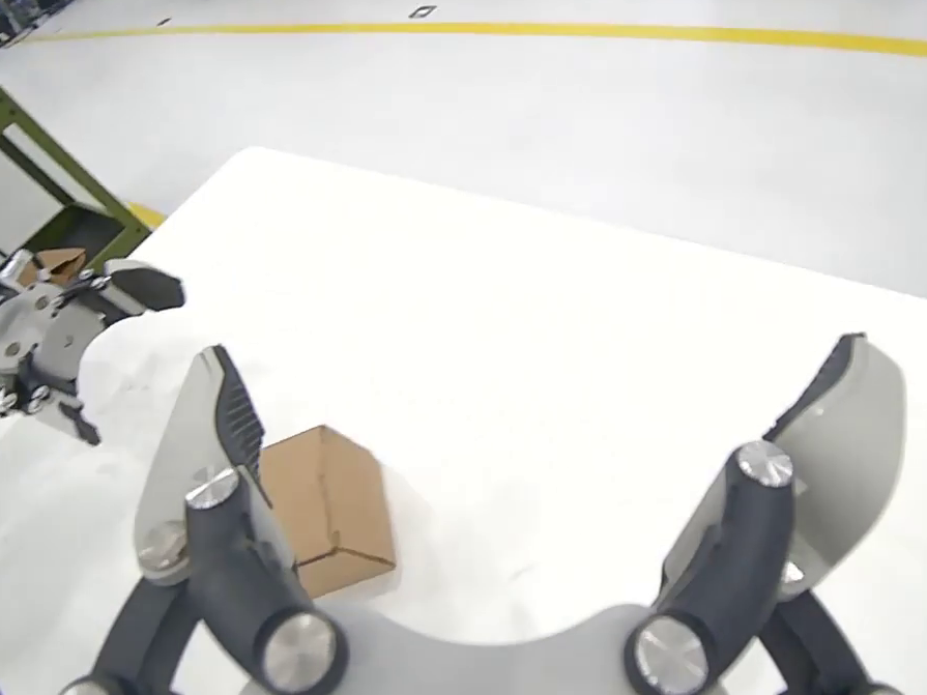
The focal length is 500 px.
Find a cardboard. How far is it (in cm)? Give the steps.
Position in the image: (323, 488)
Edge pixels: (305, 432), (360, 580)
Size in pixels = sqrt((360 - 305)^2 + (580 - 432)^2) = 158 px
Actual size: about 10.2 cm
Distance = focal length * actual size / size in pixels = 500 * 10.2 / 158 = 32.3 cm
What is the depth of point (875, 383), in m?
0.083
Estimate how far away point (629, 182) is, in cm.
135.1
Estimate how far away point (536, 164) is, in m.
1.496
